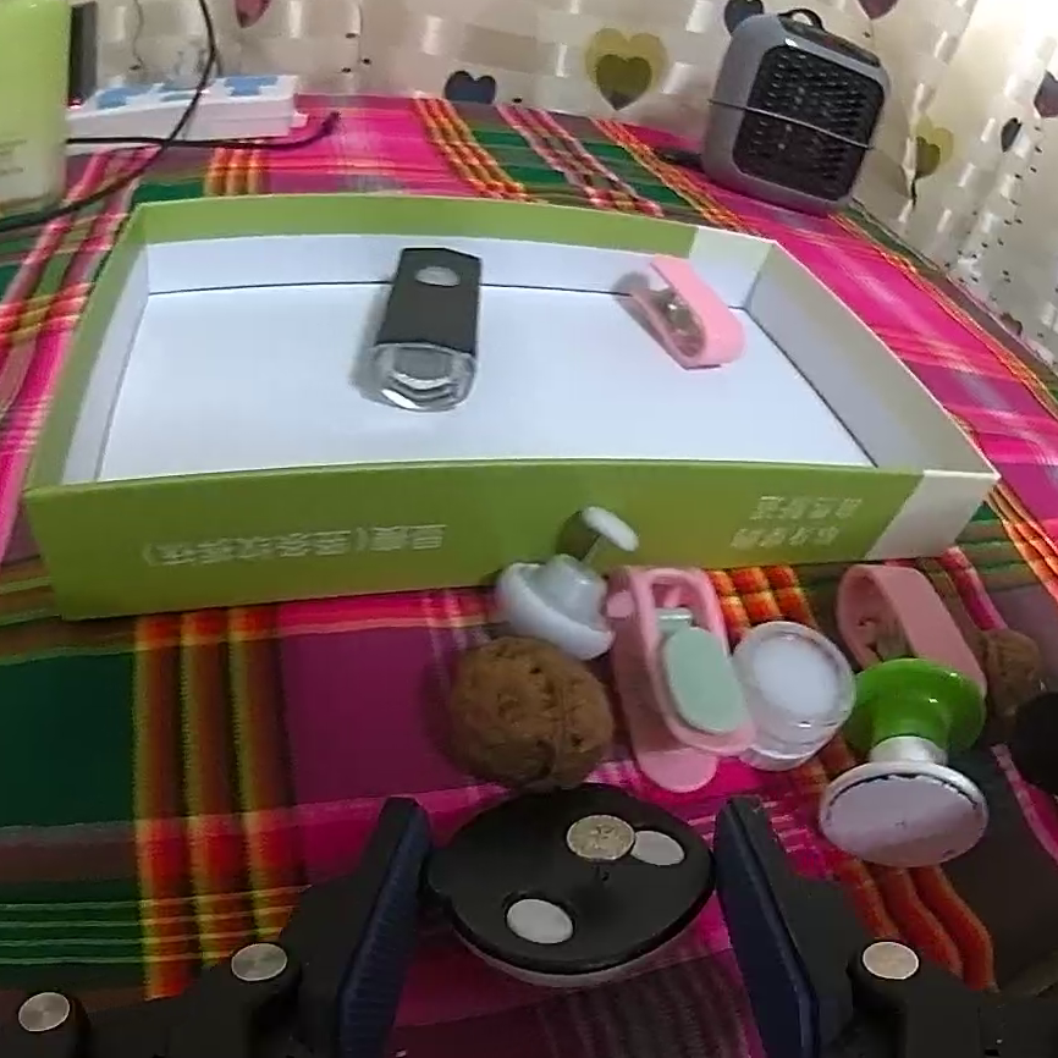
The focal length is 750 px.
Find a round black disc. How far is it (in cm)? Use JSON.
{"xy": [629, 904], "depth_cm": 10.0}
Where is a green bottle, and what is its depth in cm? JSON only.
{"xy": [25, 143], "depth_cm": 21.8}
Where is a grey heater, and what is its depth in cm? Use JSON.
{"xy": [799, 99], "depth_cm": 38.1}
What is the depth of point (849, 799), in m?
0.13
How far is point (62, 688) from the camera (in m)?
0.12
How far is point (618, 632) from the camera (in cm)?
15.0
